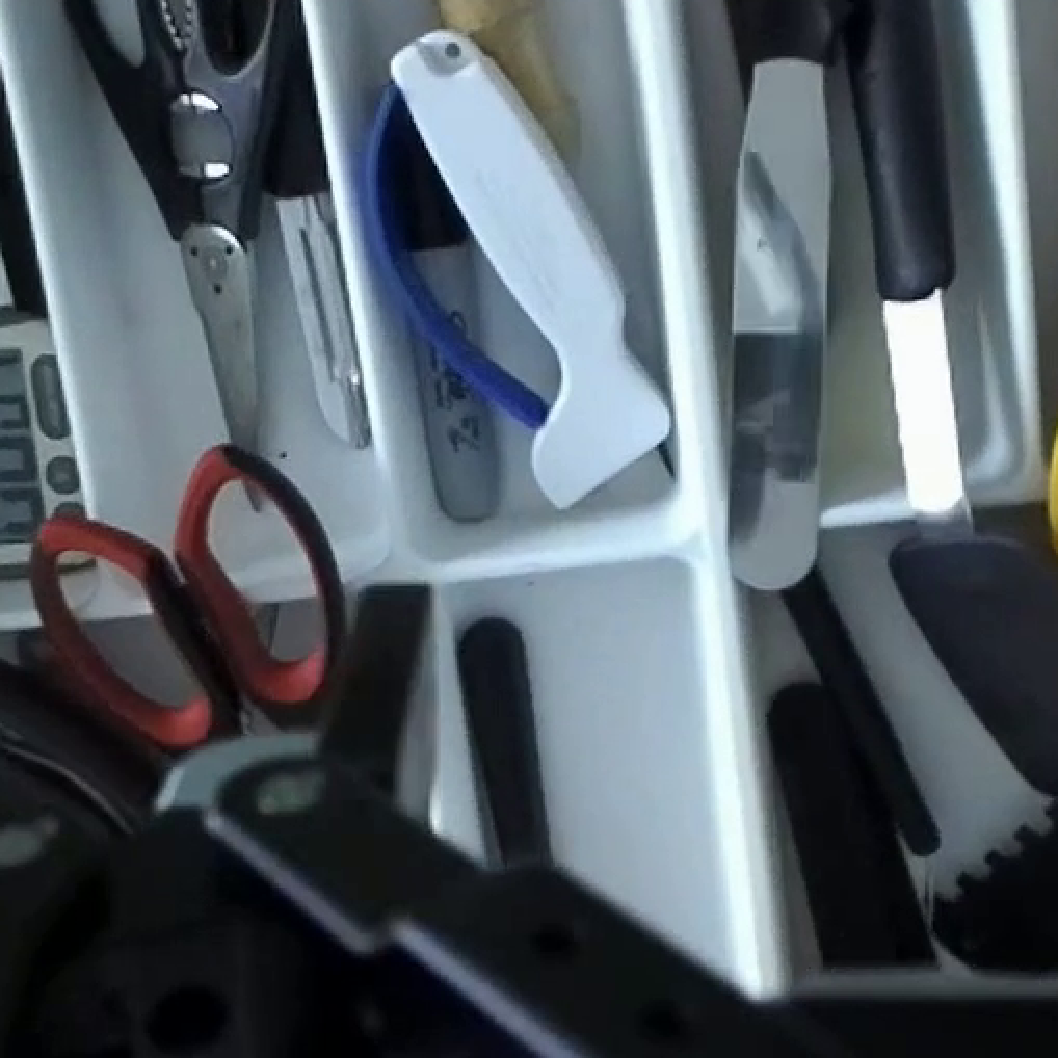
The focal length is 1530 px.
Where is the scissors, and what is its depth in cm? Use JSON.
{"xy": [202, 612], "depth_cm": 45.8}
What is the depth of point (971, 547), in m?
0.433
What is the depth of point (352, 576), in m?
0.471
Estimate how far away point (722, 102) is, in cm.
46.9
